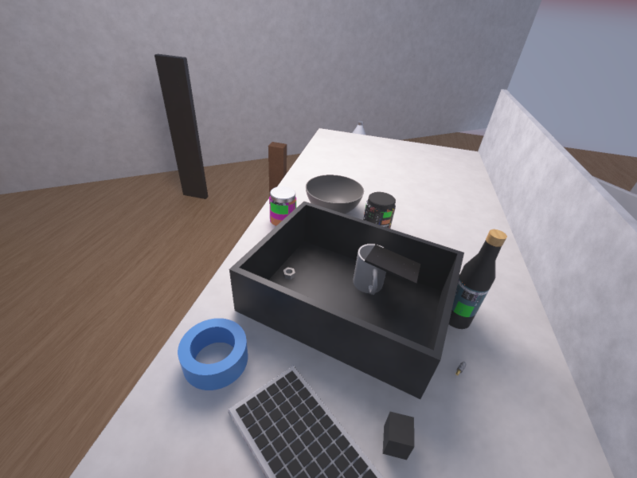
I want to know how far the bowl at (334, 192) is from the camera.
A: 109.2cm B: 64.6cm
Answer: A
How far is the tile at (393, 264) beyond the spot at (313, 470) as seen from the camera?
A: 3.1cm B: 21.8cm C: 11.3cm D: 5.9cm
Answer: B
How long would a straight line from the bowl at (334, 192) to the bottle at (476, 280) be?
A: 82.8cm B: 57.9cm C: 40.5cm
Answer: B
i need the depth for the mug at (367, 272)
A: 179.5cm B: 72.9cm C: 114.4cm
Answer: B
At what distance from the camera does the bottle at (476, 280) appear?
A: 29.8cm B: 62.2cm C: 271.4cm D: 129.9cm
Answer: B
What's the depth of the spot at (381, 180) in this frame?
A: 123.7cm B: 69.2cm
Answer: A
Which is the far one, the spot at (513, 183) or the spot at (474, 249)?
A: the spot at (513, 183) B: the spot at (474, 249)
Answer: A
